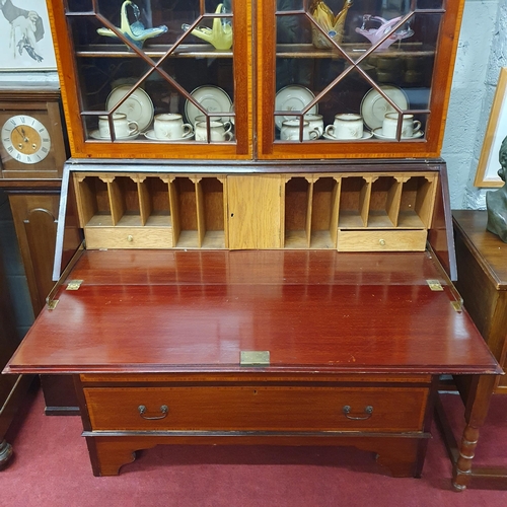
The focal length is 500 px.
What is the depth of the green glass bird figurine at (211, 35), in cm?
146.4
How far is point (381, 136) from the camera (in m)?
1.59
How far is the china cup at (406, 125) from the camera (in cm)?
158.4
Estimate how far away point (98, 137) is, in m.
1.60
